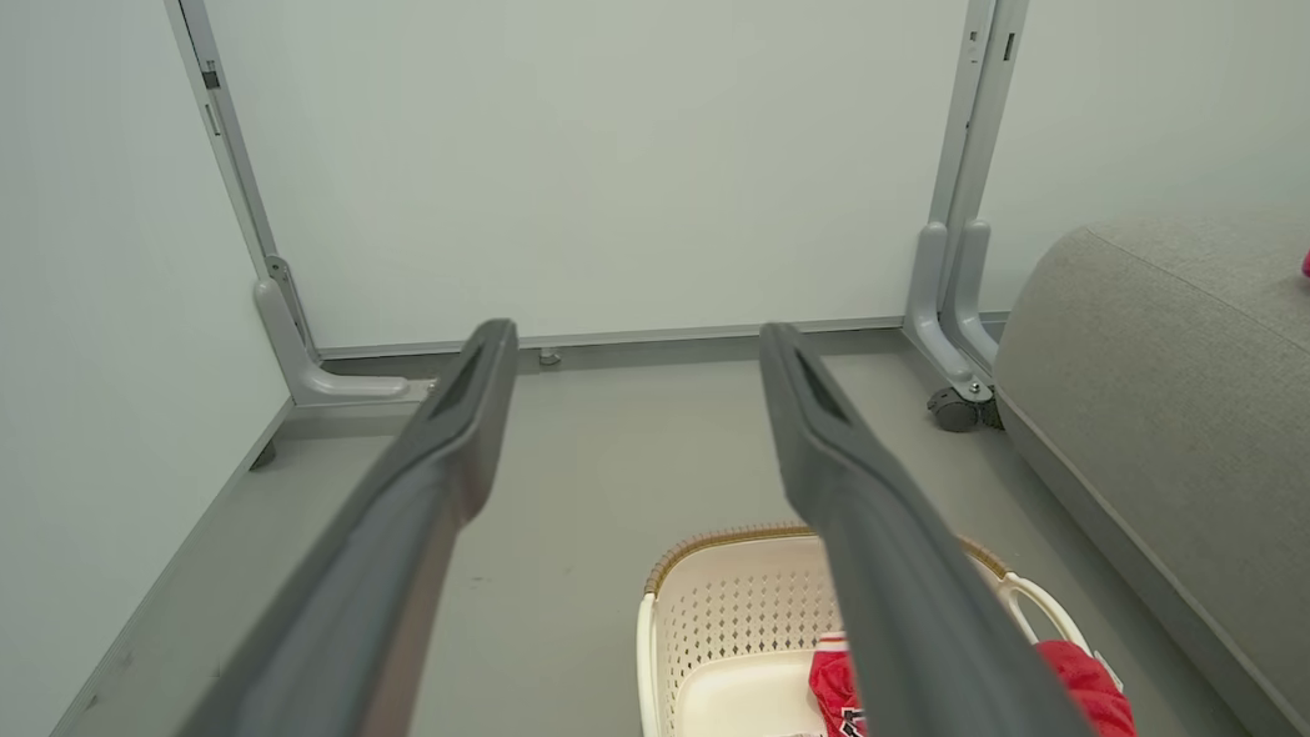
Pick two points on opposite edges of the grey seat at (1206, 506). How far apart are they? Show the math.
Actual span: about 41.8 cm
Opposite edges: (1206, 211), (1206, 680)
Span in pixels = 680 - 211 = 469 px
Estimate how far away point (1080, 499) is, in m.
0.61
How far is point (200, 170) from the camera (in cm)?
66.0
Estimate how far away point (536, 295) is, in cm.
92.0
